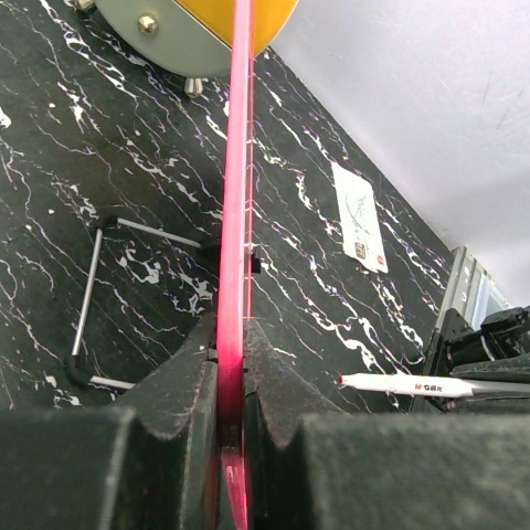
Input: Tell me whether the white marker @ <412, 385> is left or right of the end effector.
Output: right
